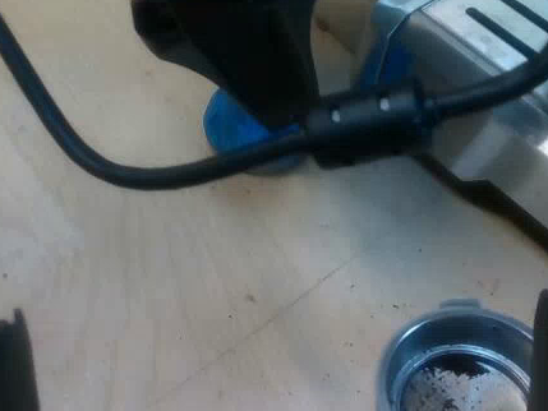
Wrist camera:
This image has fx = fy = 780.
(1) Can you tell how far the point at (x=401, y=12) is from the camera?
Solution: 31.5 cm.
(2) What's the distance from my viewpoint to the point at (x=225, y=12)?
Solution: 21.4 cm.
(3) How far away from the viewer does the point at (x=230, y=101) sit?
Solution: 33.4 cm.
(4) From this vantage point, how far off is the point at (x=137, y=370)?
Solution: 29.2 cm.
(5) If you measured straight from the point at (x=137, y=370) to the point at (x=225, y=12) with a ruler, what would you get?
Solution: 14.4 cm.
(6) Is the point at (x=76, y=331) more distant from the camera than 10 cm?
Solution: Yes.
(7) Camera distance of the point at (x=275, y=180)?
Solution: 33.9 cm.
